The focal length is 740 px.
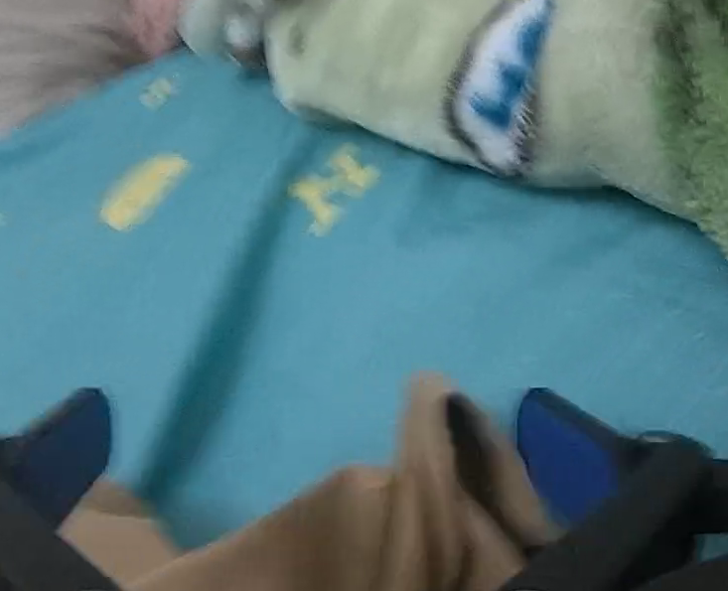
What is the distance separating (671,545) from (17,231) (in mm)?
532

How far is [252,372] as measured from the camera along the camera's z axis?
0.281m

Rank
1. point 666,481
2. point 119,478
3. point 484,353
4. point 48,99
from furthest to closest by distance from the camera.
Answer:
point 48,99
point 119,478
point 484,353
point 666,481

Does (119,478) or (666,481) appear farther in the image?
(119,478)

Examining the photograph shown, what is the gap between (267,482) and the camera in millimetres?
240

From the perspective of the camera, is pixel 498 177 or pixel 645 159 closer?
pixel 645 159

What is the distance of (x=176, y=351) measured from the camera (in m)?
0.297

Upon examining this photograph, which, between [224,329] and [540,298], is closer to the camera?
[540,298]

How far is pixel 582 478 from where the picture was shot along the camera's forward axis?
0.108 metres

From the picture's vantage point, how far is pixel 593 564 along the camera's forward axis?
6.7cm

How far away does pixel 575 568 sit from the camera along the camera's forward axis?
0.066 meters

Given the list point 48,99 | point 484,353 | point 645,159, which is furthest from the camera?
point 48,99

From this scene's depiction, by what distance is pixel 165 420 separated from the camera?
26.7cm

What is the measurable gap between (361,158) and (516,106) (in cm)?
12.3

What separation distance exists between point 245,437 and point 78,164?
388mm

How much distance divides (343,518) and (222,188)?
0.834ft

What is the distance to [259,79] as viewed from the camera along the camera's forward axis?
0.491 metres

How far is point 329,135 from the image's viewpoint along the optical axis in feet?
1.230

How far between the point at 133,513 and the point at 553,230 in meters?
0.160

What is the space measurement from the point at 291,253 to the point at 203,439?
0.095 m

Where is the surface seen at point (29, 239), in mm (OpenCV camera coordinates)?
(-238, -37, 489)

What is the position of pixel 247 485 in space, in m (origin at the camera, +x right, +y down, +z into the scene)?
(-0.038, 0.065, 0.243)

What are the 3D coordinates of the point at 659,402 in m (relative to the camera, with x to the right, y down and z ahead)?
(0.075, 0.028, 0.177)
